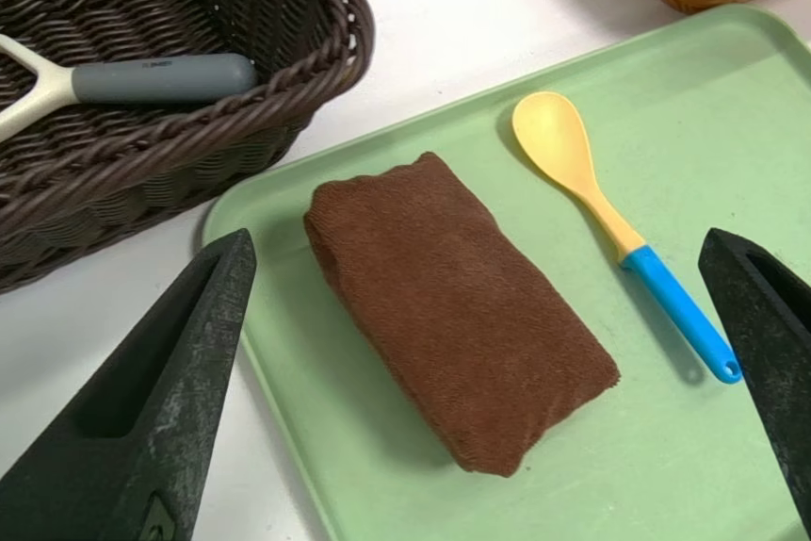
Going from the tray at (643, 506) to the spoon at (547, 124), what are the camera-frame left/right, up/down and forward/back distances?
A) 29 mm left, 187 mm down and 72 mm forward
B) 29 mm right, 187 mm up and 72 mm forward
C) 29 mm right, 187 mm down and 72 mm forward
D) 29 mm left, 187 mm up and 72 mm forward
D)
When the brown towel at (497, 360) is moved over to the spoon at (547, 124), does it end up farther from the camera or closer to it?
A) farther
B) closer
A)
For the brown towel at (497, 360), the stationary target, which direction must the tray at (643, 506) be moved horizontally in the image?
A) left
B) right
A)
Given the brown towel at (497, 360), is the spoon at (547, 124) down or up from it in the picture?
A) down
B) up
B)
